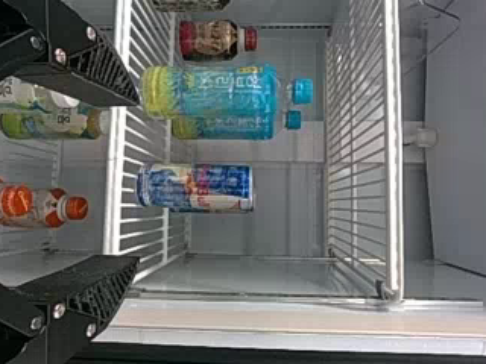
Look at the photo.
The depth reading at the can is 37.6cm.
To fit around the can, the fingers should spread 5.5cm.
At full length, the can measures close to 13.4cm.
